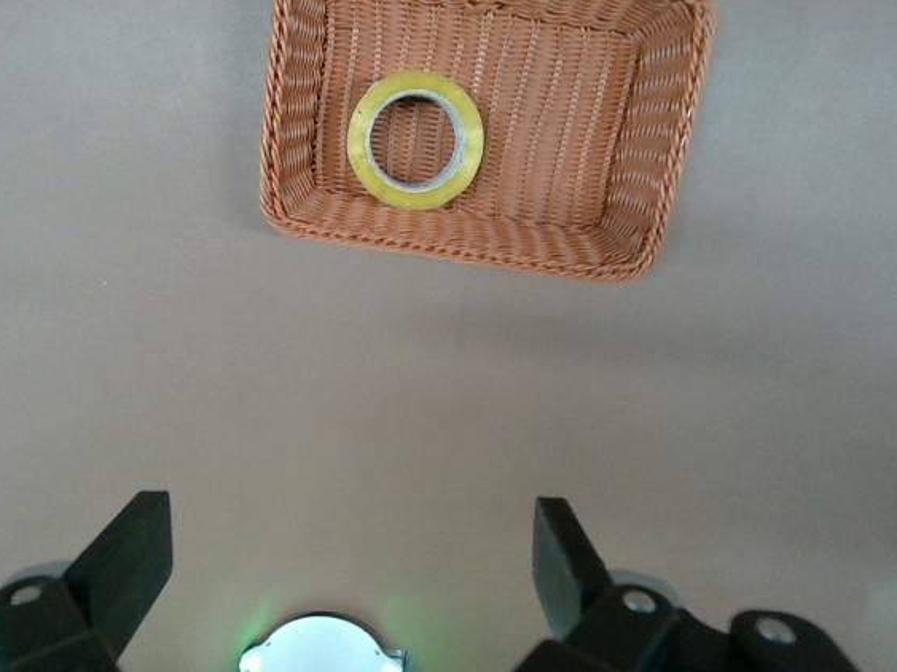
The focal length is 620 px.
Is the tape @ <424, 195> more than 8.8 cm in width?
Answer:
yep
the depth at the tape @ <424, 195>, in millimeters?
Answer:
553 mm
